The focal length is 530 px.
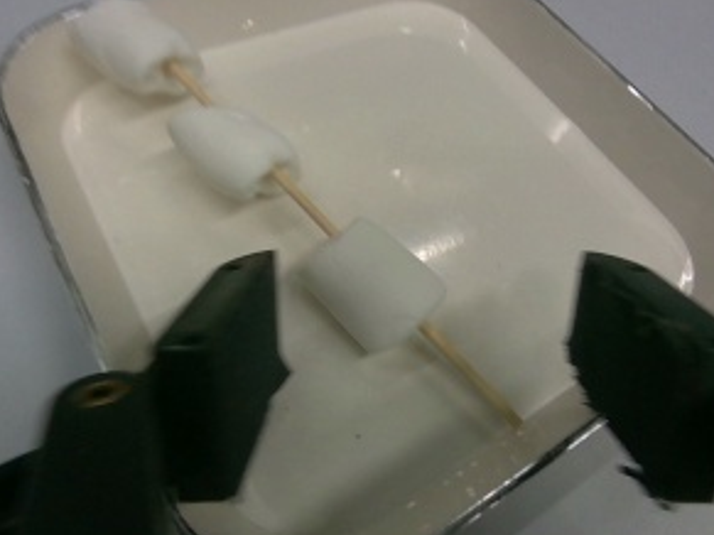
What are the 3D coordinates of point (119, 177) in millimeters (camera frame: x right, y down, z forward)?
(-60, -23, 137)

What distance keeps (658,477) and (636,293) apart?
2.5 cm

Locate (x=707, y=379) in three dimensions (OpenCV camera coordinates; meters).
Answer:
(0.043, 0.014, 0.063)

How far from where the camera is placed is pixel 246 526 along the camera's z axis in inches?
3.71

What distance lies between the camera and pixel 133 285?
0.399 ft

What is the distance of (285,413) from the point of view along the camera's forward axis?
11.1cm

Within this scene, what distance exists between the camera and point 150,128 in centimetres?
14.5

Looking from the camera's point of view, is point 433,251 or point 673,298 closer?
point 673,298

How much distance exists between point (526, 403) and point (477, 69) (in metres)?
0.109

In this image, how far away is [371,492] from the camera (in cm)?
10.5

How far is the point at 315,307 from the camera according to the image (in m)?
0.124

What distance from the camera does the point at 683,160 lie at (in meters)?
0.139

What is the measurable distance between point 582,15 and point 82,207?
0.598 ft

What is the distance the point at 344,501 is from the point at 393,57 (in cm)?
13.1

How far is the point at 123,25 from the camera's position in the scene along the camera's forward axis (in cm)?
13.6

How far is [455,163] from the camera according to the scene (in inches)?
5.90

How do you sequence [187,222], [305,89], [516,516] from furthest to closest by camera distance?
[305,89]
[187,222]
[516,516]

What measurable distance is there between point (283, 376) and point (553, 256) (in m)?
0.081

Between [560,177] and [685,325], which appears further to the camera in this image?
[560,177]

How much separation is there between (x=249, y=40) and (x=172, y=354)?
12.9 cm

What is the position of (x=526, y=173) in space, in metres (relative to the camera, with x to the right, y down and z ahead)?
(0.049, -0.027, 0.151)

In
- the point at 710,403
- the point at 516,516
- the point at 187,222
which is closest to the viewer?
the point at 710,403

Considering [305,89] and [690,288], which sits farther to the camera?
[305,89]
